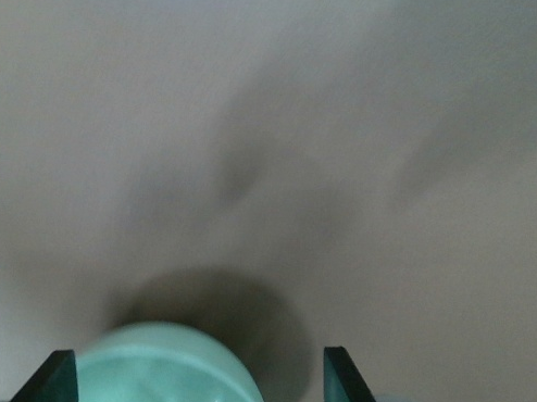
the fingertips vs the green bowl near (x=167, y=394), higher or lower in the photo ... Higher.
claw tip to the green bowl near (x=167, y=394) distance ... 10 cm.
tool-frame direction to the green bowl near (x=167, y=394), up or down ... Down.
